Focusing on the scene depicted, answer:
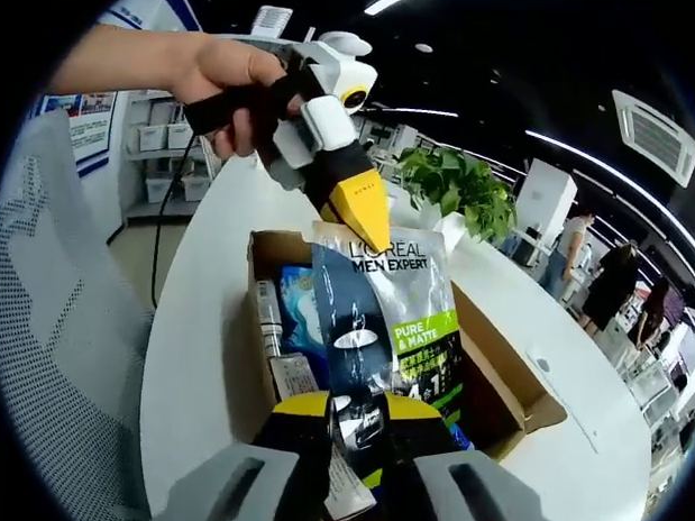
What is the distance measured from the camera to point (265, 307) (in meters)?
0.238

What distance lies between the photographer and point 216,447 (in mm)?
121

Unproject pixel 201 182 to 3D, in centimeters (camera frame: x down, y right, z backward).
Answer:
(-80.2, -143.9, -194.3)

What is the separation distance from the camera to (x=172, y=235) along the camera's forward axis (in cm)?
169.7

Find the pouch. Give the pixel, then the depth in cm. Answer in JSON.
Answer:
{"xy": [382, 318], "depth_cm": 12.8}

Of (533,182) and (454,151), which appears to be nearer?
(454,151)

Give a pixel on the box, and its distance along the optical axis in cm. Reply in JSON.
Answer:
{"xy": [499, 375], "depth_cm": 24.8}

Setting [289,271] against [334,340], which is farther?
[289,271]

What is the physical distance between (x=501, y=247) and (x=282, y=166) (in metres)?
4.252

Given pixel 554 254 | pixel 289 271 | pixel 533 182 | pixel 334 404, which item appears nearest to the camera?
pixel 334 404

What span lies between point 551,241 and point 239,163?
19.186 feet

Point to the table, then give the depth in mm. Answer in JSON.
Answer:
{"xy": [201, 329], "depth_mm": 220}

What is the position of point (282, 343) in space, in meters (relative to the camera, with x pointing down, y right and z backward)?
(0.079, -0.063, -0.213)

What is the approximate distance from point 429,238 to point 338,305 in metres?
0.088

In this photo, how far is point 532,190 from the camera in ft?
12.962

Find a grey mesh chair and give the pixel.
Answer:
[55, 363]

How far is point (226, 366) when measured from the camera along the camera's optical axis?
19.3 cm

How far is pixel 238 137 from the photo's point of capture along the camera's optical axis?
0.148m

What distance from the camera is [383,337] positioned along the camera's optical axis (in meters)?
0.124

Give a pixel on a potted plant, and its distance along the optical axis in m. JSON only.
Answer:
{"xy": [459, 190], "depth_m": 0.549}

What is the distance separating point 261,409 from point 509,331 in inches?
18.24

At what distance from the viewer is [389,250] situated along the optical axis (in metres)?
0.144
